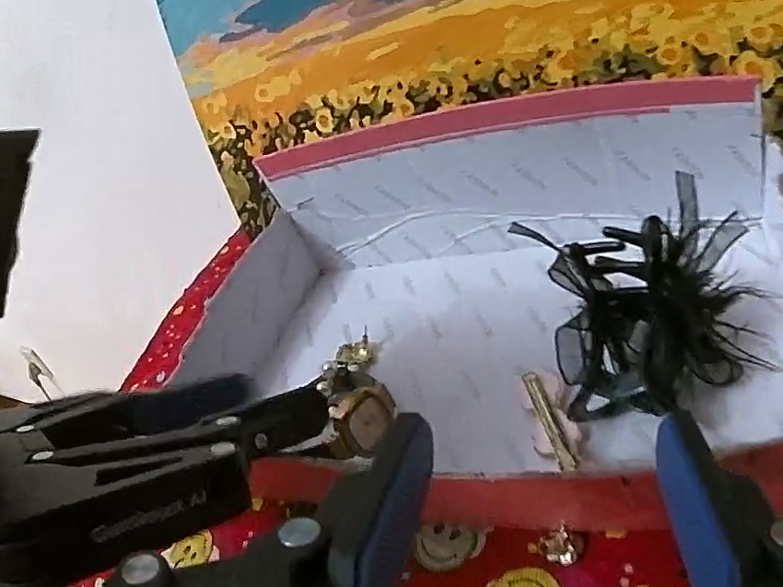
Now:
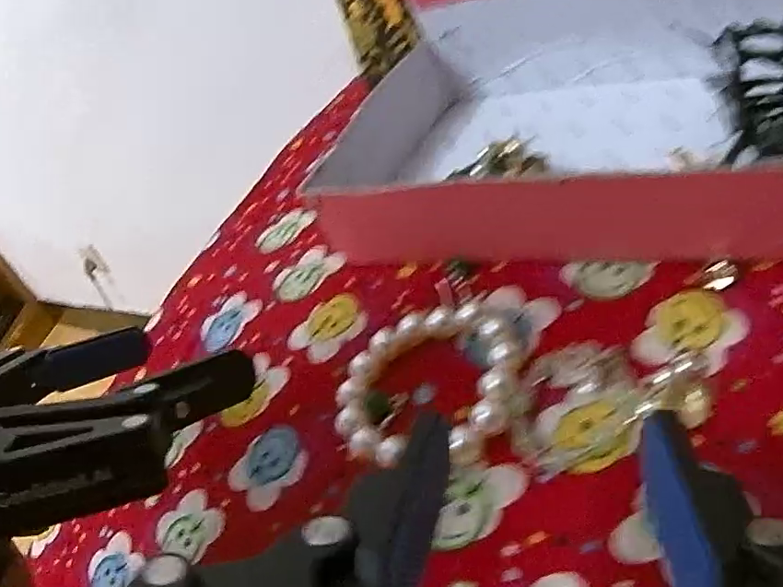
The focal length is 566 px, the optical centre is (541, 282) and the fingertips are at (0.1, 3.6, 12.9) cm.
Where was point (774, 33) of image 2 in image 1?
[633, 244]
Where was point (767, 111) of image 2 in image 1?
[626, 340]
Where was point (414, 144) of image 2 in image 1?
[278, 331]
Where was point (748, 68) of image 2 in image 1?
[604, 282]
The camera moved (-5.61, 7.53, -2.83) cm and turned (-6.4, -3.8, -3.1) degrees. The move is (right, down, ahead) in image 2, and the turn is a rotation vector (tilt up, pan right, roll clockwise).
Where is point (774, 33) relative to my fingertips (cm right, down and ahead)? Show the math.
Match in image 1: (633, 244)
Lens distortion: too large to triangulate
Estimated depth ≈ 21.4 cm
Right of the camera ≈ 10.1 cm
Down from the camera ≈ -10.8 cm
From the fingertips = (right, down, depth) - fingertips = (10.1, -10.8, 21.4) - (0.1, 3.6, 12.9) = (10.0, -14.4, 8.5) cm
Would the fingertips close on that exact spot? no
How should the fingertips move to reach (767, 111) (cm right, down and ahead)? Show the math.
Match in image 1: (626, 340)
Lens distortion: too large to triangulate
Estimated depth ≈ 22.7 cm
Right of the camera ≈ 10.0 cm
Down from the camera ≈ -7.5 cm
From the fingertips = (right, down, depth) - fingertips = (10.0, -7.5, 22.7) - (0.1, 3.6, 12.9) = (9.9, -11.1, 9.8) cm
Would the fingertips close on that exact spot? no
